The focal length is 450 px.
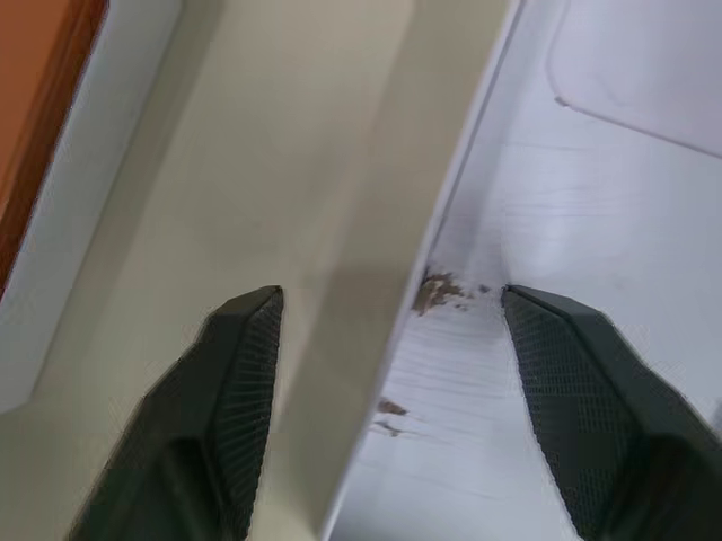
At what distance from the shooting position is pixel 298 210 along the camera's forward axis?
114 mm

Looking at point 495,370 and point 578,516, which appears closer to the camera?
point 578,516

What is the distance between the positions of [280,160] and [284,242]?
0.021 m

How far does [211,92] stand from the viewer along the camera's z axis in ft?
0.381

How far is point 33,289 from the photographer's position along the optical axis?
103mm

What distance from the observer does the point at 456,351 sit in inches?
4.22

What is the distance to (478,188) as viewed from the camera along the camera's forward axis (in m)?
0.106

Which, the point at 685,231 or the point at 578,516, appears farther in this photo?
the point at 685,231

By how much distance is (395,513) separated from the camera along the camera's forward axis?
110 mm

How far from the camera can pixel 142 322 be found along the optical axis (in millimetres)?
117

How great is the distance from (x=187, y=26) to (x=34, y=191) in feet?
0.186

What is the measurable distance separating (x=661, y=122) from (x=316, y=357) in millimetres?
100

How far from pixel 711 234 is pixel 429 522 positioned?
0.096 meters

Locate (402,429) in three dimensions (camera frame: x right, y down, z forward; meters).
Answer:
(0.012, 0.039, 0.109)

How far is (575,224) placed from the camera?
105 mm

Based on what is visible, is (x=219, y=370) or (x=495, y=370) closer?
(x=219, y=370)

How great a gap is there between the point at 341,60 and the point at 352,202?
0.121 feet

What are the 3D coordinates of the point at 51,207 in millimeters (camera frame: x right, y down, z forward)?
(-67, -14, 98)

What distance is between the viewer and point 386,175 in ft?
0.366

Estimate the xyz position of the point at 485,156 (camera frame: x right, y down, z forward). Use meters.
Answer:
(0.031, -0.027, 0.106)

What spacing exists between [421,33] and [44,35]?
0.269ft
